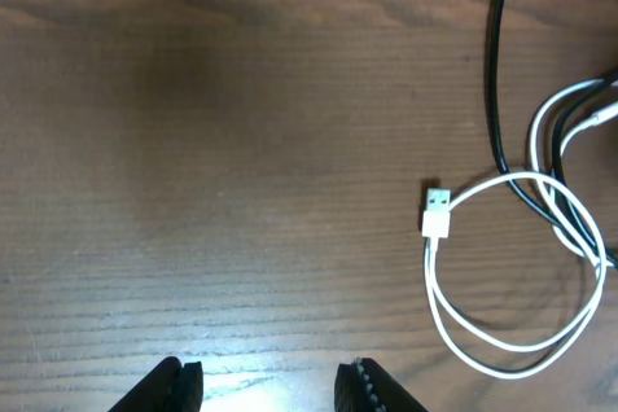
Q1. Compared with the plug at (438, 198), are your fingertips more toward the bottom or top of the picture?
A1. bottom

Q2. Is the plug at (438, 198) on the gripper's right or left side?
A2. right

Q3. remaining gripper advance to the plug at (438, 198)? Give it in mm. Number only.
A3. 148

